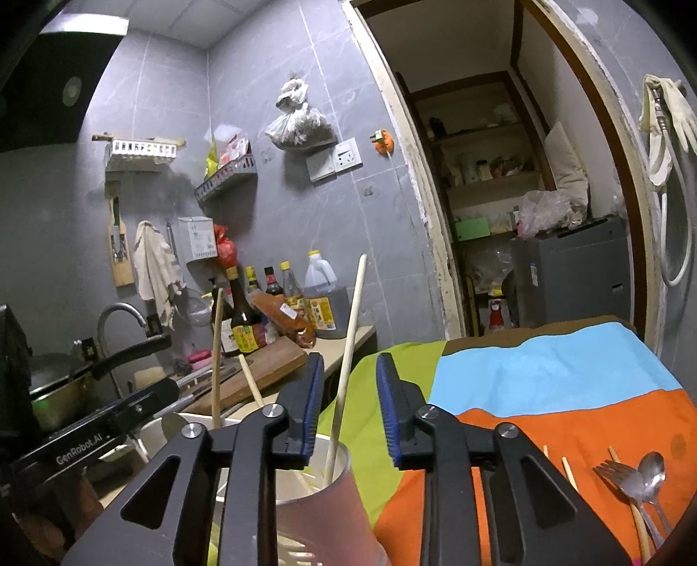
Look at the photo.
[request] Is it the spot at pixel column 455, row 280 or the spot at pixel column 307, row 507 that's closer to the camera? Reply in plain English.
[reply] The spot at pixel column 307, row 507 is in front.
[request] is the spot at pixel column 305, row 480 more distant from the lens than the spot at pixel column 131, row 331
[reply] No
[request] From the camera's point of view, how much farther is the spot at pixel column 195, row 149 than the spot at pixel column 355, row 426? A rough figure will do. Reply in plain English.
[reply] Estimated 567 millimetres.
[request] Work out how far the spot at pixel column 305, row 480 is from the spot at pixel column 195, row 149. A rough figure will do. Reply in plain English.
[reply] It's about 1178 millimetres.
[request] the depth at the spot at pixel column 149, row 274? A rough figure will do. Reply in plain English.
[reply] Roughly 647 millimetres.
